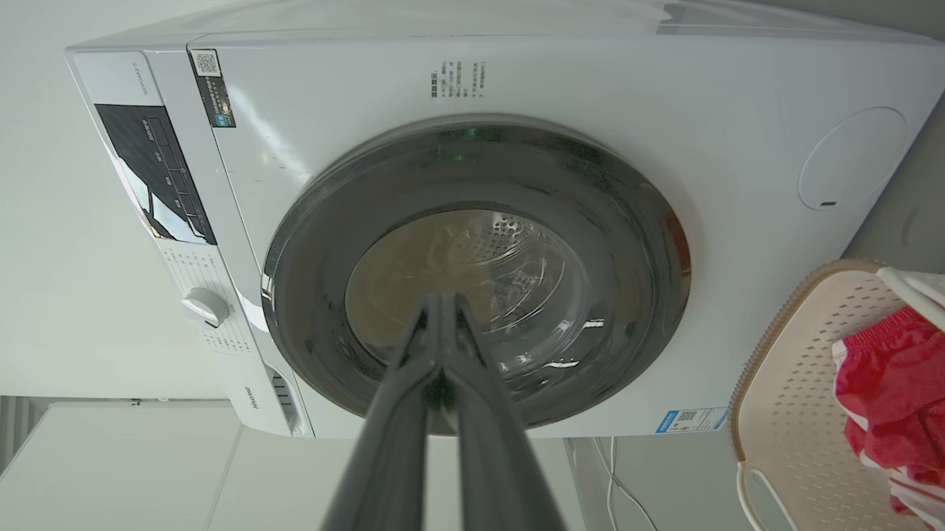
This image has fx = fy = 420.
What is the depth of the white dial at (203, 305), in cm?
49.5
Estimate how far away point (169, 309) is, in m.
1.119
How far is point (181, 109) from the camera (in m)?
0.376
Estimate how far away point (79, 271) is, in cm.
103.2
